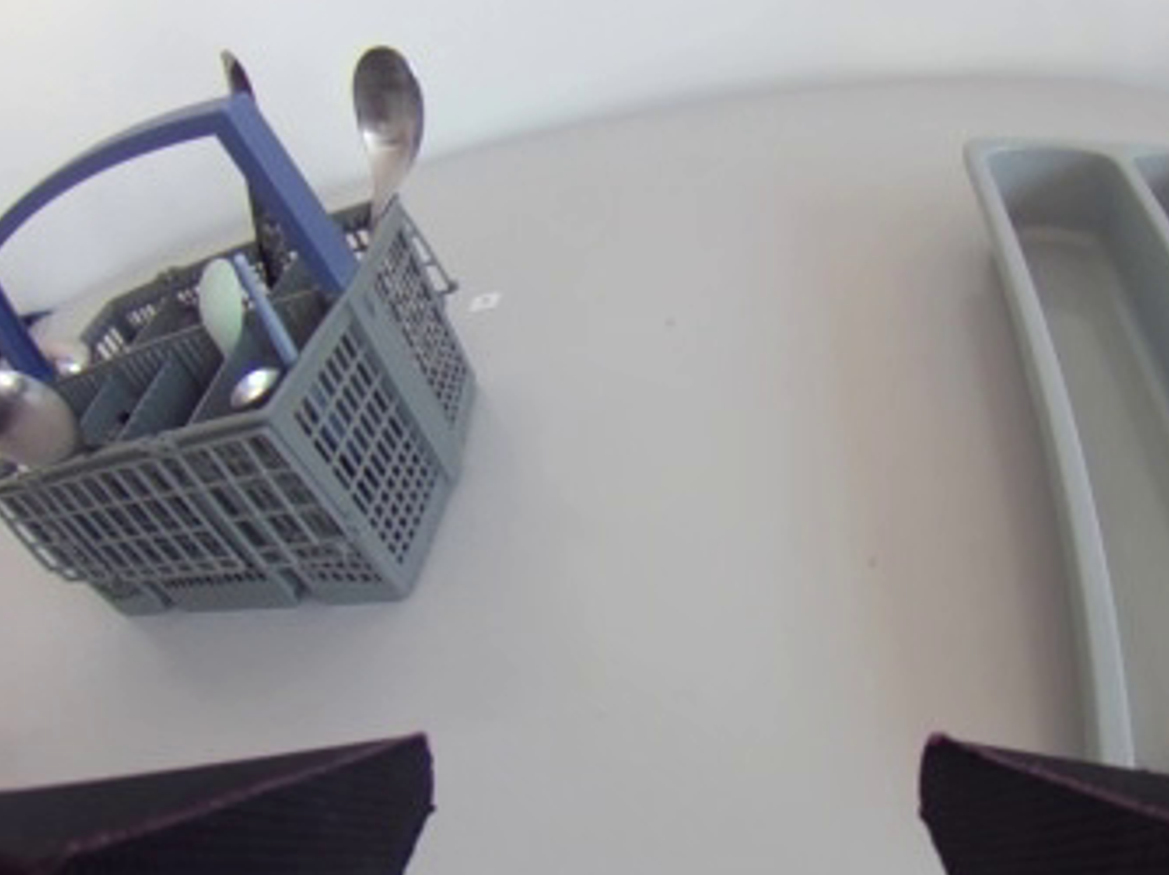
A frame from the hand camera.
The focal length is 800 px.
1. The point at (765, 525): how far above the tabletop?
approximately 0mm
